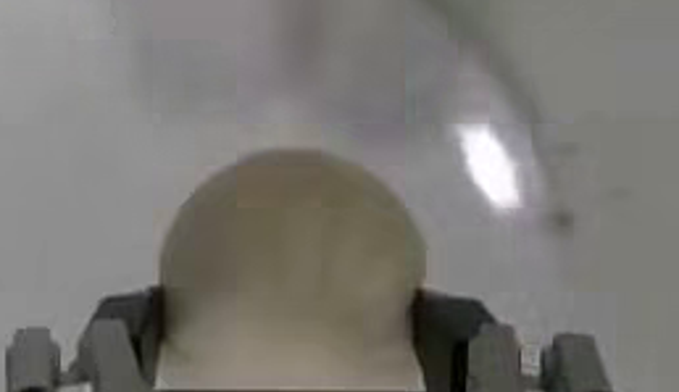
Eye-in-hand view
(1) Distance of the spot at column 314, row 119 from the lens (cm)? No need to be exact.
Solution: 36 centimetres.
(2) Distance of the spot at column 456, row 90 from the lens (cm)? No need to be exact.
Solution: 39 centimetres.
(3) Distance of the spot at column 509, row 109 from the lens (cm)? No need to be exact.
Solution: 40 centimetres.
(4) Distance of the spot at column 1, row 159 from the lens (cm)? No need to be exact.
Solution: 33 centimetres.
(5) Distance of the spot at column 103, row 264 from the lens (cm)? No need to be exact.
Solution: 35 centimetres.
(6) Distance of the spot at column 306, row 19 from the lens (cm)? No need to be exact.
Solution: 34 centimetres.
